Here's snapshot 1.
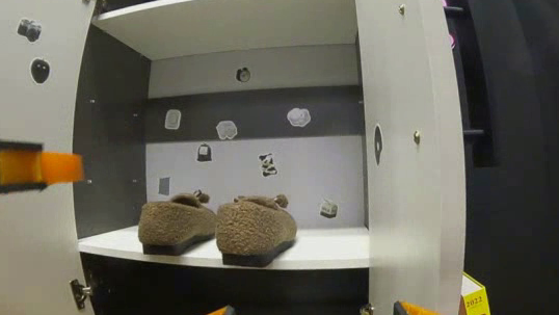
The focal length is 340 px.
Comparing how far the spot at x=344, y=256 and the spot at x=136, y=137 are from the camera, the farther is the spot at x=136, y=137.
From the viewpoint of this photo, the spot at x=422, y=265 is 18 cm away.
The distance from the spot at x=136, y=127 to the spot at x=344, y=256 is 55 cm.
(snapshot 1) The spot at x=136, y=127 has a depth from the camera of 71 cm.
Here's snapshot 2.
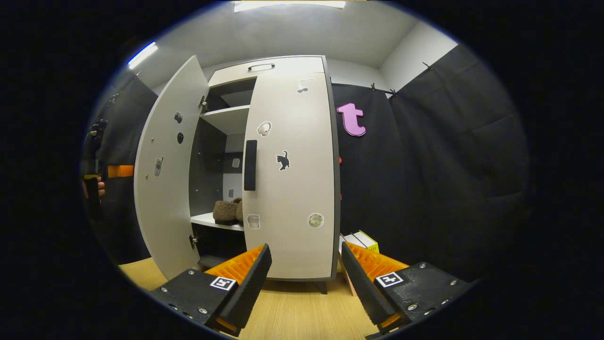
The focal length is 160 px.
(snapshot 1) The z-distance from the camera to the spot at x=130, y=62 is 66 cm.
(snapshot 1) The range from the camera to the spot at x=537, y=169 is 71 cm.
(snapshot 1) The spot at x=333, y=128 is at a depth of 71 cm.
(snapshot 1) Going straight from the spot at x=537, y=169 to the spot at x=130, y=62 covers 108 cm.
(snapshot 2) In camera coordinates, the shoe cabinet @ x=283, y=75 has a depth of 44 cm.
